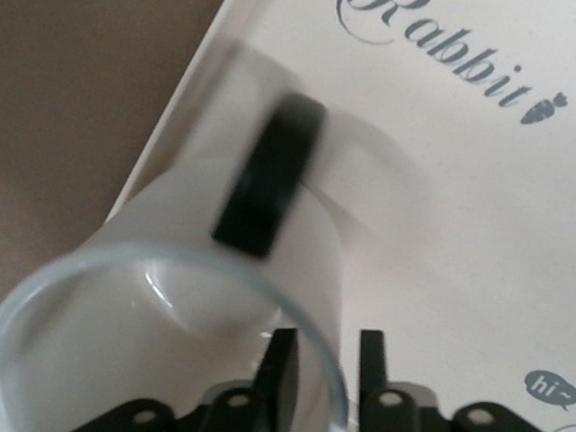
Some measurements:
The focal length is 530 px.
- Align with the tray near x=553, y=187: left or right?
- Right
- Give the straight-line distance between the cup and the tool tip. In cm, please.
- 8.8 centimeters
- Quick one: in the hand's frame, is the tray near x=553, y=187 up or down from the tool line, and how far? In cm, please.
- Up by 5.6 centimeters
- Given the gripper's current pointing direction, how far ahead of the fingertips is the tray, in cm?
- 4.0 centimeters
